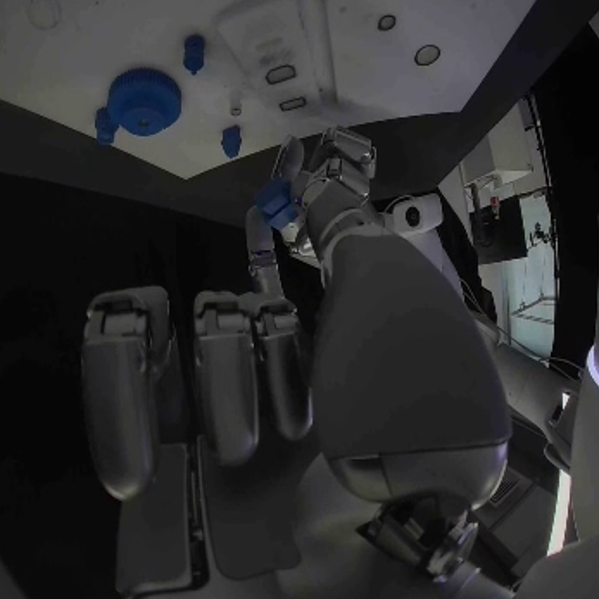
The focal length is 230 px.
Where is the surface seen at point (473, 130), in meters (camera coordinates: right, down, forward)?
(0.266, -0.201, 0.250)

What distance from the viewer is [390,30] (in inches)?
4.28

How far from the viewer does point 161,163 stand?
24.4 cm

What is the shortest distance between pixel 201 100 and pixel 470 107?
0.313m

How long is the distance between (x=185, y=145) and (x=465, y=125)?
1.241ft

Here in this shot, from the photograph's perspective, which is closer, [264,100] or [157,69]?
[157,69]

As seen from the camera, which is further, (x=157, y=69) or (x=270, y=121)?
(x=270, y=121)

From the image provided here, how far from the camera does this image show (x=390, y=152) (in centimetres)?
32.7

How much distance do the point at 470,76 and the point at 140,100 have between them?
0.979ft

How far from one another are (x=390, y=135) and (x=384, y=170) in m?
0.129

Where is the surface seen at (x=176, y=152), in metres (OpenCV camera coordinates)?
(-0.149, -0.136, 0.233)

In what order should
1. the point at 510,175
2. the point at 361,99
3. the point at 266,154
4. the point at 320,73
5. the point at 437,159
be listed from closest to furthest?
the point at 320,73 < the point at 361,99 < the point at 266,154 < the point at 437,159 < the point at 510,175

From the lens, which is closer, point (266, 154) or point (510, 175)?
point (266, 154)

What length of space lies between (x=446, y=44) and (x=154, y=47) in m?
0.220

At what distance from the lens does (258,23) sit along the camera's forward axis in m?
0.101

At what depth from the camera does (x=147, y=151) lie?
0.697 ft

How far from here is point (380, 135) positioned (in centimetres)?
27.3

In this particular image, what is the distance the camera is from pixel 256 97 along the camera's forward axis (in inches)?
7.03

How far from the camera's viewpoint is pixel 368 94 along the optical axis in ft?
0.601

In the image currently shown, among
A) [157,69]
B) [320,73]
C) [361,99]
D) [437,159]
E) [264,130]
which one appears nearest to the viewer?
[157,69]

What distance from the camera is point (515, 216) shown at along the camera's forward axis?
1024mm

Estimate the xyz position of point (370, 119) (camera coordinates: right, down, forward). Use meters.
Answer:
(0.083, -0.170, 0.233)

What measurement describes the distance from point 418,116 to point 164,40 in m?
0.278
